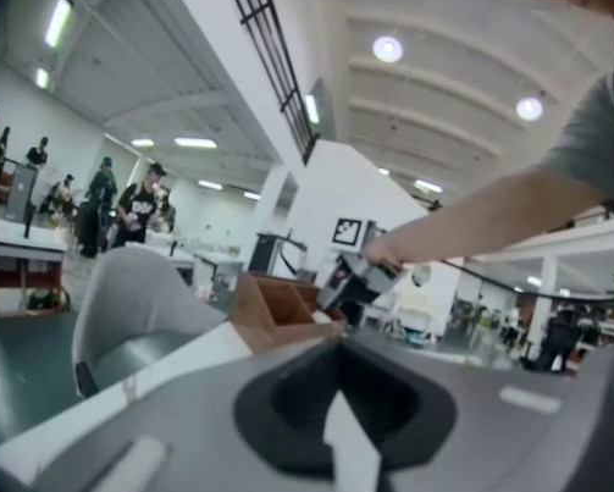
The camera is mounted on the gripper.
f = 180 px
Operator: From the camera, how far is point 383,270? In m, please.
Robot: I'd estimate 0.286m.
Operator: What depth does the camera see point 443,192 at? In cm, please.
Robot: 708.6cm or so.
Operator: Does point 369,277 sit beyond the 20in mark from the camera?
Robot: no
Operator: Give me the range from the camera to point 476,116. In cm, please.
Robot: Looks like 331.1cm.
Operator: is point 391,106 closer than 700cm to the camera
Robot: yes
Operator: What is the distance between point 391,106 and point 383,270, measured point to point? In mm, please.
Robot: Around 6755mm.
